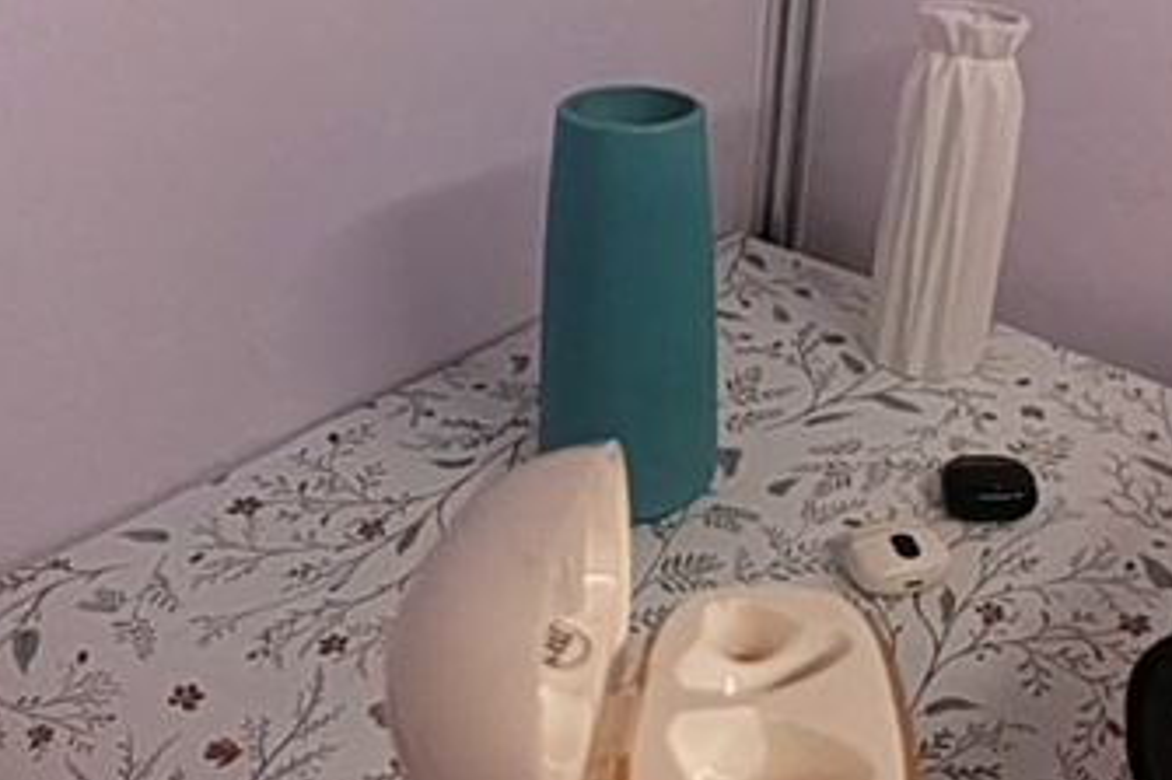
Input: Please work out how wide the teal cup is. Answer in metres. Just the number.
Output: 0.085
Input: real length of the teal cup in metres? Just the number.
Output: 0.196
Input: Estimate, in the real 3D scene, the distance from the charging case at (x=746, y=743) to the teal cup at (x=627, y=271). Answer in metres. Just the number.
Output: 0.486
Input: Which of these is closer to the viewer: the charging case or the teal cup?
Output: charging case
